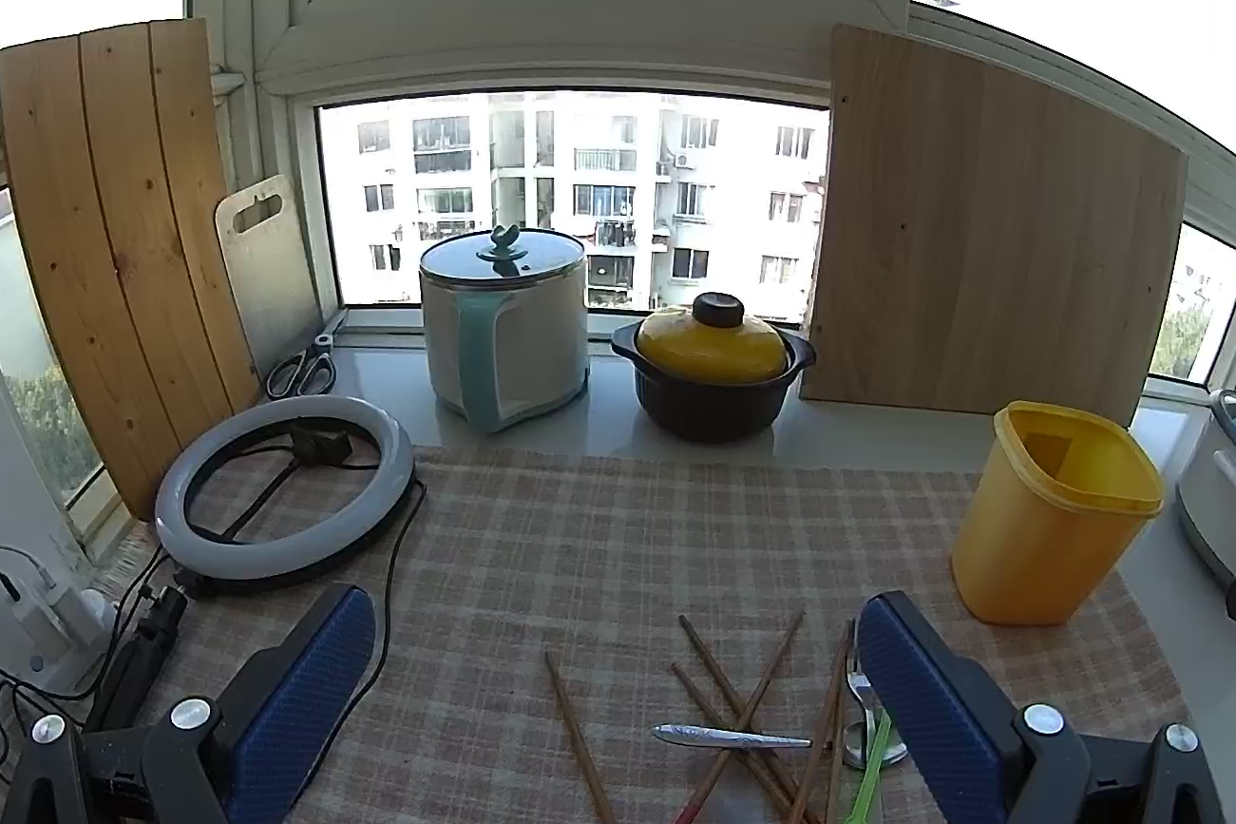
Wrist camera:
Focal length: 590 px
1. What's nearer the camera in this picture, the white pot or the metal knife?
the metal knife
2. What's nearer the camera in this picture, the yellow lid or the checked cloth?
the checked cloth
3. For a two-finger grasp, how wide is the white pot? Use millimetres.
approx. 162 mm
